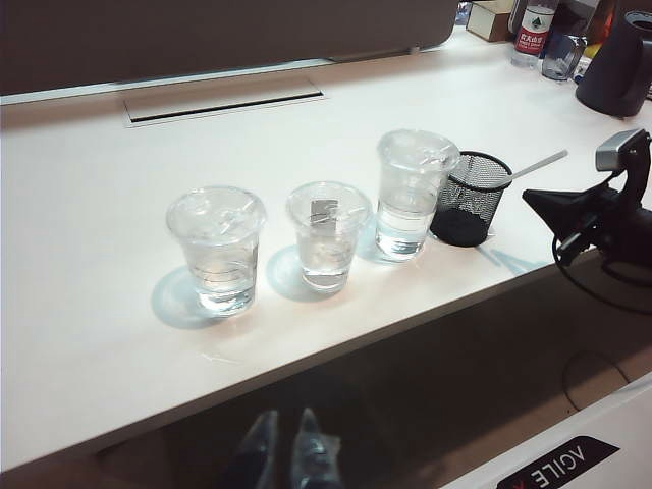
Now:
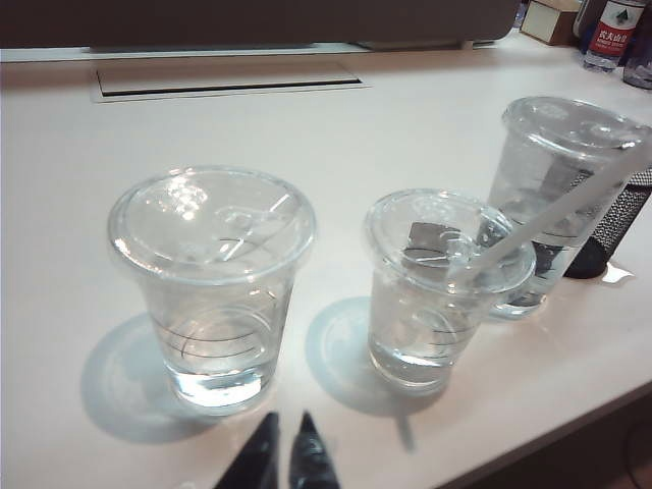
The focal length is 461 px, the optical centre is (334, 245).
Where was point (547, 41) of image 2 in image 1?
[487, 38]
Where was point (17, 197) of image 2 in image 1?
[92, 201]
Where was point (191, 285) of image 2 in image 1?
[207, 246]
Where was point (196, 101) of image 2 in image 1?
[198, 121]
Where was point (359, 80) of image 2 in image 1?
[321, 93]
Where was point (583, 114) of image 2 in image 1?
[423, 141]
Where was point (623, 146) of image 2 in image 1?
[432, 162]
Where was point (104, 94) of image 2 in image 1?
[132, 120]
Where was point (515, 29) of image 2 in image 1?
[462, 27]
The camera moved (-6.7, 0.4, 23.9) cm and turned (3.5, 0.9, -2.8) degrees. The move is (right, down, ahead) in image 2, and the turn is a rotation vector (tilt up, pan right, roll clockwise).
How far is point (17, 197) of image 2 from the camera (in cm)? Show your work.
Match in image 1: (92, 201)
Lens distortion: small
With the camera's turn undone = (92, 201) rotated by (-3.5, -0.9, 2.8) degrees = (86, 217)
Parallax in x = 86 − 17 = 69 px
Pixels from centre = 86 − 334 = -248 px
Depth = (focal length × move right − pixels from centre × move ahead) / parallax = (461 × (-6.7) − (-248) × 23.9) / 69 = (-3088.7 − (-5927.2)) / 69 = 2838.5 / 69 = 41.1 cm
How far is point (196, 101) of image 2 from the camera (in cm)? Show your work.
Match in image 1: (198, 121)
Lens distortion: small
With the camera's turn undone = (198, 121) rotated by (-3.5, -0.9, 2.8) degrees = (198, 144)
Parallax in y = 144 − 101 = 43 px
Pixels from centre = 144 − 245 = -101 px
Depth = (focal length × move down − pixels from centre × move ahead) / parallax = (461 × 0.4 − (-101) × 23.9) / 43 = (184.4 − (-2413.9)) / 43 = 2598.3 / 43 = 60.4 cm
